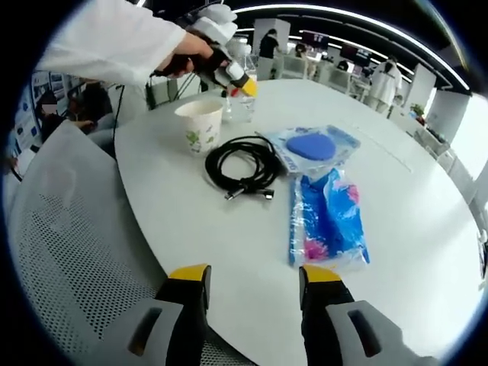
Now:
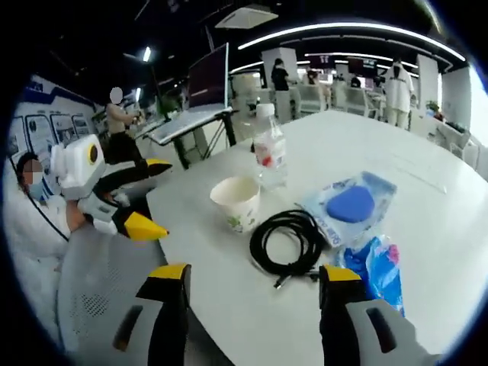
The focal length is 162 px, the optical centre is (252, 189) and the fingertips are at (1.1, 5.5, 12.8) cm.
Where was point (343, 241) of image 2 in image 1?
[300, 169]
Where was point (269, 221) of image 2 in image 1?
[228, 143]
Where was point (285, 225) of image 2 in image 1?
[244, 149]
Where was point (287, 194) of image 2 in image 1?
[250, 128]
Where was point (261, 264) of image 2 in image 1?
[214, 180]
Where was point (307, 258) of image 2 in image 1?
[262, 180]
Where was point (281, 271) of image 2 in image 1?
[234, 187]
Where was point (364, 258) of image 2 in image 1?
[321, 187]
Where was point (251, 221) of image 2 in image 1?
[209, 139]
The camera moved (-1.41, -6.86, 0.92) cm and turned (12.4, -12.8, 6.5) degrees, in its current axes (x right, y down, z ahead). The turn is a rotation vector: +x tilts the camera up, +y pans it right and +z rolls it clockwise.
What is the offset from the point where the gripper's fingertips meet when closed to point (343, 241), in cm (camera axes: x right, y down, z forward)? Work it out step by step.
Match in image 1: (300, 169)
Lens distortion: too large to triangulate
Depth ≈ 20.5 cm
Right of the camera ≈ 13.6 cm
Down from the camera ≈ 7.7 cm
Offset = (right, down, depth) - fingertips = (13.6, 7.7, 20.5) - (1.1, 5.5, 12.8) = (12.5, 2.2, 7.7) cm
Would the fingertips close on that exact spot? no
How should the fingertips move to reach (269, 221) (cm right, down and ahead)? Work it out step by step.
Match in image 1: (228, 143)
Lens distortion: small
Without the rotation = (228, 143) rotated by (-12.4, 12.8, -6.5) degrees = (262, 180)
Parallax in y = 180 - 221 = -41 px
Pixels from centre = 180 - 189 = -9 px
Depth = (focal length × move down - pixels from centre × move ahead) / parallax = (162 × (-6.86) - (-9) × 0.92) / (-41) = (-1111.32 - (-8.28)) / (-41) = -1103.04 / (-41) = 26.9 cm
Right of the camera = (x - centre x) × depth / focal length = (269 - 252) × 26.9 / 162 = 2.8 cm
Down from the camera = (y - centre y) × depth / focal length = (221 - 189) × 26.9 / 162 = 5.3 cm
Offset = (right, down, depth) - fingertips = (2.8, 5.3, 26.9) - (1.1, 5.5, 12.8) = (1.7, -0.2, 14.1) cm
Would the fingertips close on that exact spot? no
